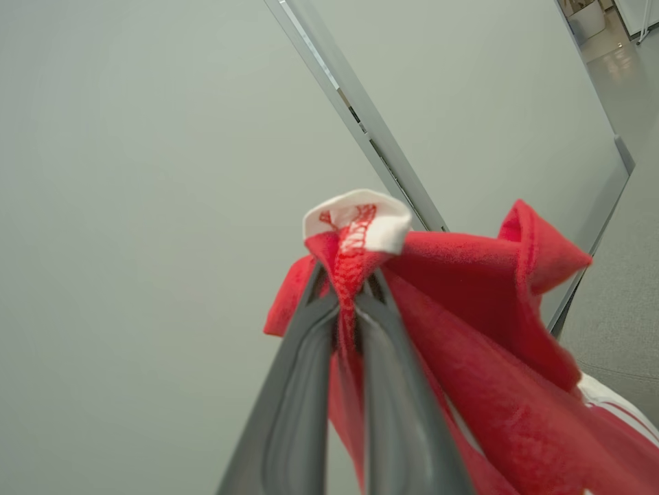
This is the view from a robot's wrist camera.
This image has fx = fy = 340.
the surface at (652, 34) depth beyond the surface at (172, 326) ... 1799 mm
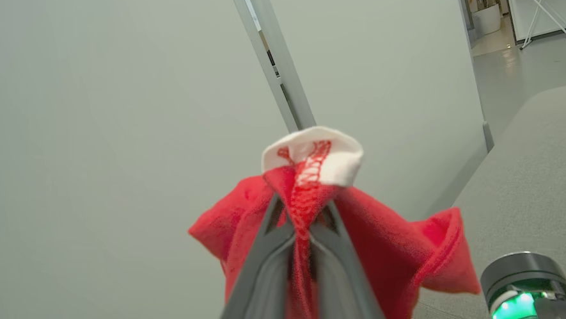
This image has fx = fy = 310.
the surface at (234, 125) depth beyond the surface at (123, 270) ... 140 mm
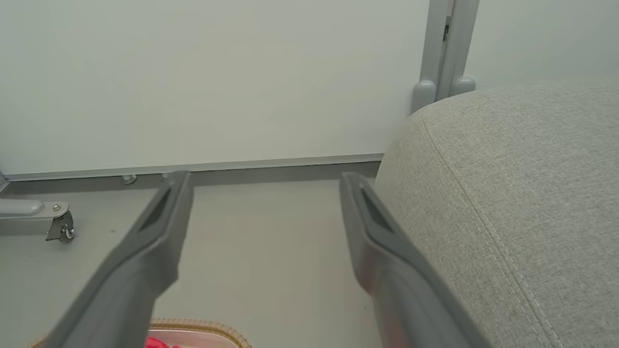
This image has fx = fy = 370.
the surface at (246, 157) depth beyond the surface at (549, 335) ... 625 mm
